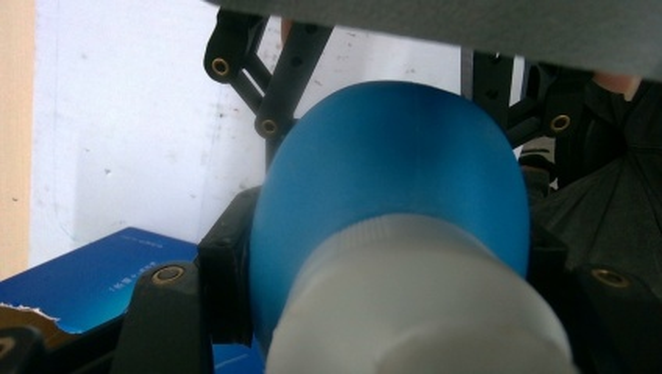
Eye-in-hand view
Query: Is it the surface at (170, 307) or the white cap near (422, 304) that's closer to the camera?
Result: the white cap near (422, 304)
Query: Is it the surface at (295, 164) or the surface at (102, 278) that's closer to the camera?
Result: the surface at (295, 164)
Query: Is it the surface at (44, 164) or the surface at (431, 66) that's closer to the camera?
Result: the surface at (431, 66)
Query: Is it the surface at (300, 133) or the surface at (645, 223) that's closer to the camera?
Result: the surface at (300, 133)
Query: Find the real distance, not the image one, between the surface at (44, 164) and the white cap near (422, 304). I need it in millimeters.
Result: 478 millimeters
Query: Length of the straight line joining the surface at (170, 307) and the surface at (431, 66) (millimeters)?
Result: 308 millimeters
